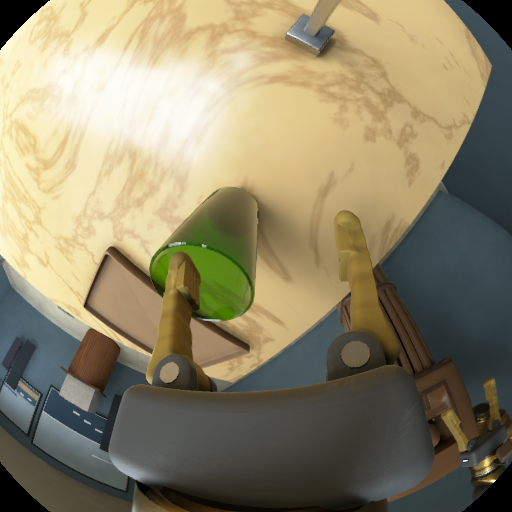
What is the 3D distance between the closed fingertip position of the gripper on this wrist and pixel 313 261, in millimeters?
125

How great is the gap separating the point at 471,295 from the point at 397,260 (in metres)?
0.667

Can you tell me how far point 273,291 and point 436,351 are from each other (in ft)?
3.812

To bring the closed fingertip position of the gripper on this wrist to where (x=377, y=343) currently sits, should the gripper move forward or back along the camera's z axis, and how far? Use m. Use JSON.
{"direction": "back", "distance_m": 0.087}

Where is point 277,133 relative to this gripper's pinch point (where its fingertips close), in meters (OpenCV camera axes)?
(0.016, -0.108, 0.023)

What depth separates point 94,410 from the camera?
1.538 m

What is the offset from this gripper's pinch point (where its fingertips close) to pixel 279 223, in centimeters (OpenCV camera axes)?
(2.2, -2.9, 7.7)

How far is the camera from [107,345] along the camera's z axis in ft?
7.016

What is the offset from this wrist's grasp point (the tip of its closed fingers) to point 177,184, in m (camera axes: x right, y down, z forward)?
(-0.086, -0.069, 0.052)

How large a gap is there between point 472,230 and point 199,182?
4.784 feet

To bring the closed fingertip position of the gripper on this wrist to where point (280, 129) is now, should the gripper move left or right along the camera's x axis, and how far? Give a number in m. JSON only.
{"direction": "right", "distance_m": 0.019}

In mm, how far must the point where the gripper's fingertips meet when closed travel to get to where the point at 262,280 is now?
129

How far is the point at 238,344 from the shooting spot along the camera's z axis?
1.076 feet

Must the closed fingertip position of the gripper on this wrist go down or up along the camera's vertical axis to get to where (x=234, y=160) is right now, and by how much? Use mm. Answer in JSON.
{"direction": "up", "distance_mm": 86}

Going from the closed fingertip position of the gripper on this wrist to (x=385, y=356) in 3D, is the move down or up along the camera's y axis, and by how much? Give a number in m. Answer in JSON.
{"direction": "down", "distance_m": 0.037}

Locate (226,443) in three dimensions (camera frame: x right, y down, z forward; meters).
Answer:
(-0.006, 0.040, 0.029)

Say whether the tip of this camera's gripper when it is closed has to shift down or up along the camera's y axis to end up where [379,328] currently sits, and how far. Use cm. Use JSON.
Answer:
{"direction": "down", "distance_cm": 3.0}

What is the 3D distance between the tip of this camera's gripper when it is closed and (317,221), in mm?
103

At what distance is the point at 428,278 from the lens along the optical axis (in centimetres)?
92.5

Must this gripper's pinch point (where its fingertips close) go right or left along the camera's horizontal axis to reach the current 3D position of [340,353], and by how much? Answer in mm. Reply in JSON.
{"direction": "right", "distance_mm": 21}
